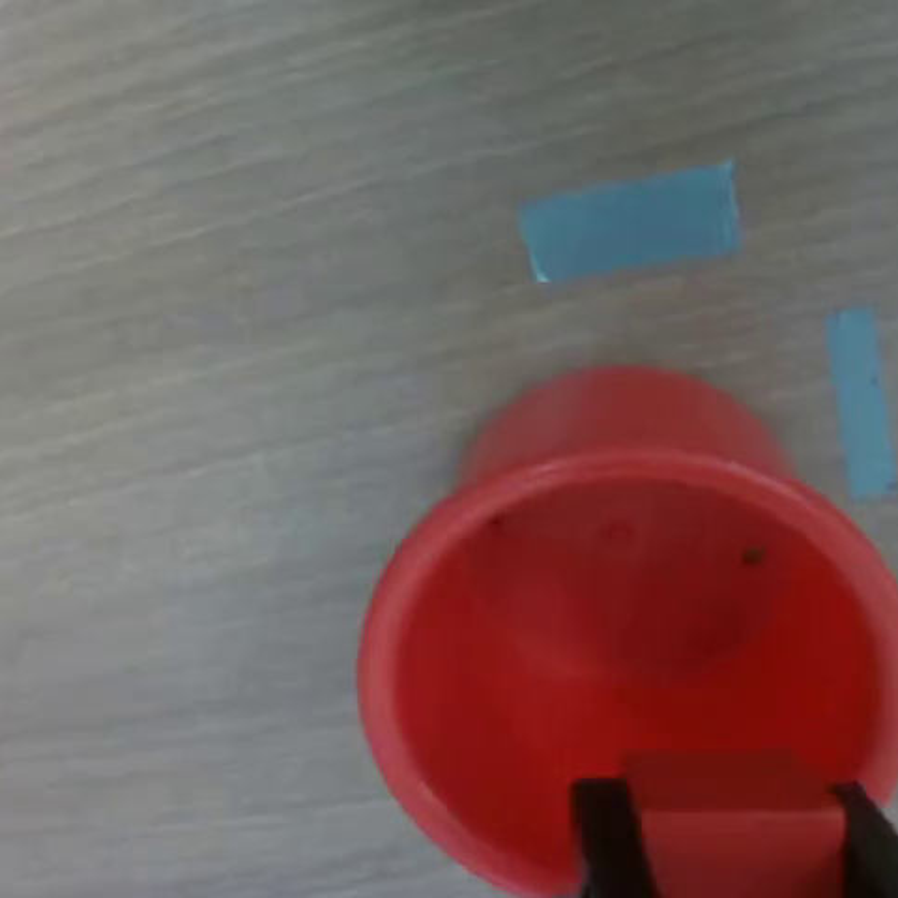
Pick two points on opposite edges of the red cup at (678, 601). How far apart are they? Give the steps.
Actual span ≈ 8.8 cm
Opposite edges: (360, 693), (871, 546)
Span in pixels = √((871 − 360)² + (693 − 546)²) = 532 px
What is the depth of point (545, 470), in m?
0.18
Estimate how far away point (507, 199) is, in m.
0.24
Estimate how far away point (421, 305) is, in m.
0.25
